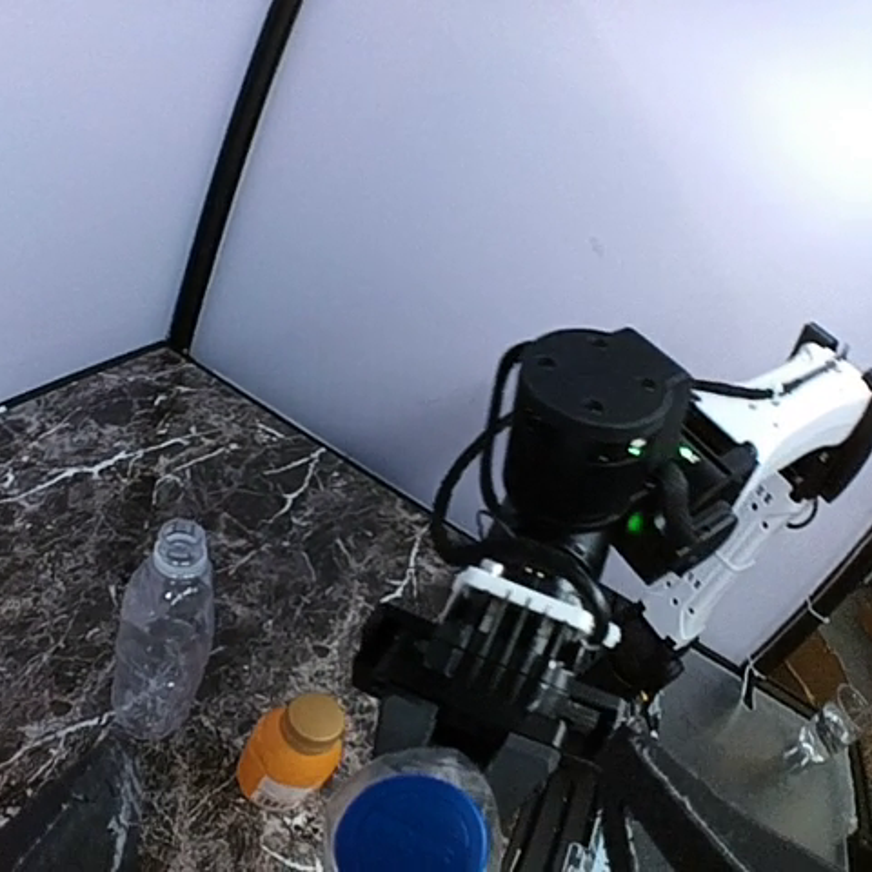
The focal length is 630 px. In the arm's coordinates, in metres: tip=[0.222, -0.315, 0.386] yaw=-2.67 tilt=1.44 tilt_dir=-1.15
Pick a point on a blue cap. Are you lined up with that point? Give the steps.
Blue cap: at (411, 825)
Where the gripper would land, going straight down: (328, 820)
Offset right in the picture ≈ 0.016 m
Offset up in the picture ≈ 0.000 m
Picture right, in the arm's axes = (cos(yaw), sin(yaw)) = (cos(-2.67), sin(-2.67)) = (-0.891, -0.454)
Picture up, in the arm's axes = (-sin(yaw), cos(yaw)) = (0.454, -0.891)
Move = offset right × picture right + offset up × picture up = 0.016 × (-0.891, -0.454) + 0.000 × (0.454, -0.891) = (-0.014, -0.007) m
New position = tip + move = (0.222, -0.315) + (-0.014, -0.007) = (0.208, -0.322) m
Length of the move = √((-0.014)² + (-0.007)²) = 0.016 m
Lined up (within 0.02 m)? 0.016 < 0.02, so yes
